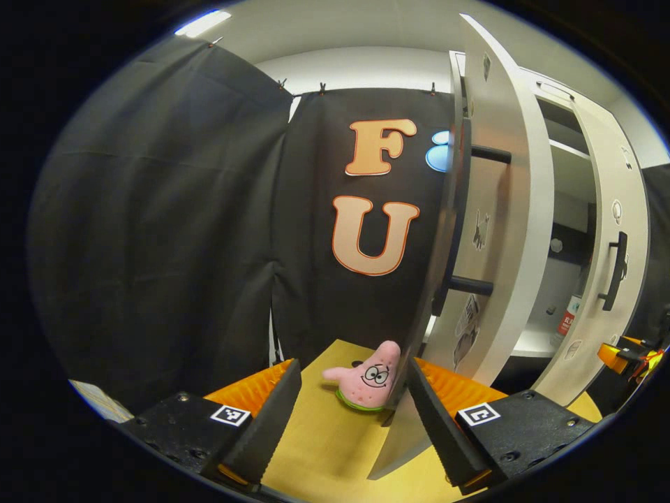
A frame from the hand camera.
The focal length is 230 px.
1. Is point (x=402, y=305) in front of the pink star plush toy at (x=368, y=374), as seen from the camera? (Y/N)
N.
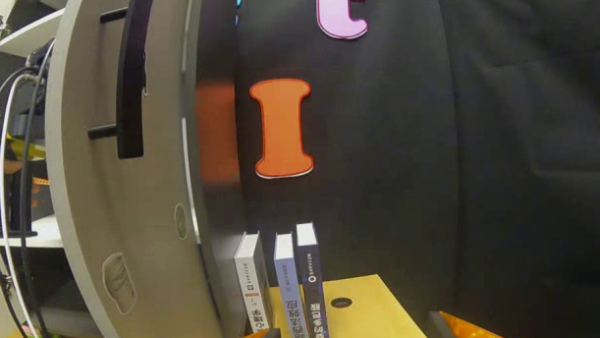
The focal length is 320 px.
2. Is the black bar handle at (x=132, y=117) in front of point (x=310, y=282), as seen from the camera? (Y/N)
Y.
